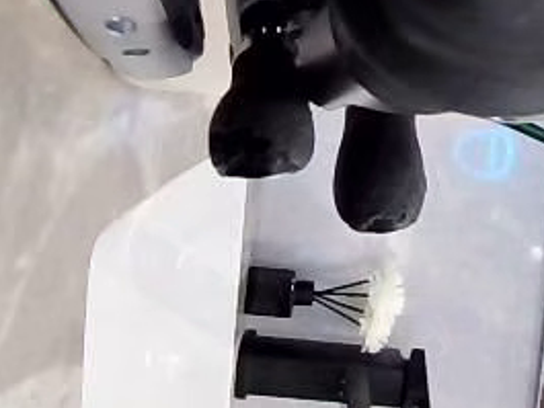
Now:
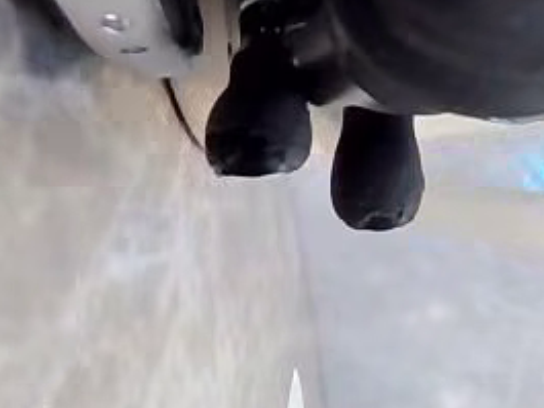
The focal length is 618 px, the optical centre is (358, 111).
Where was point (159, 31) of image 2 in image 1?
on the gripper
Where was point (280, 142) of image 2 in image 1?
on the gripper
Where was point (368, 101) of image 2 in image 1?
on the gripper
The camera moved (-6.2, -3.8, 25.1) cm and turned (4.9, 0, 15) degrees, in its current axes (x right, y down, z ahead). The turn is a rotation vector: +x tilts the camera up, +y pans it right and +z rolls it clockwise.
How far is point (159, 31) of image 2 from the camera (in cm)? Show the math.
Match in image 1: it moves with the camera, so can't triangulate
Depth ~ 8.6 cm
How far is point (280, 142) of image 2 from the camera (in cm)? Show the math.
Match in image 1: it moves with the camera, so can't triangulate
Depth ~ 10.0 cm
